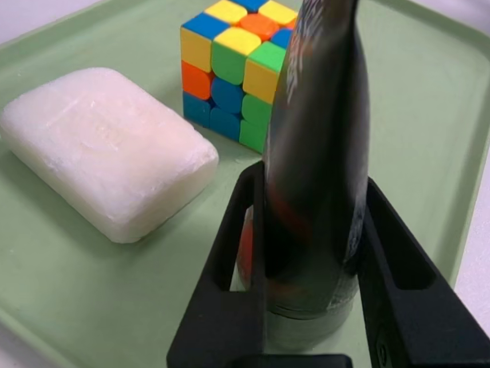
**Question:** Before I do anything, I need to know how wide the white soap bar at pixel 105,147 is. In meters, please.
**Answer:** 0.085 m.

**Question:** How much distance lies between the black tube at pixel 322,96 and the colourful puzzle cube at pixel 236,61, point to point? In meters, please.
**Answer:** 0.104 m.

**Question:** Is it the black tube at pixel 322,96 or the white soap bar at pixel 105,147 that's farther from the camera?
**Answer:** The white soap bar.

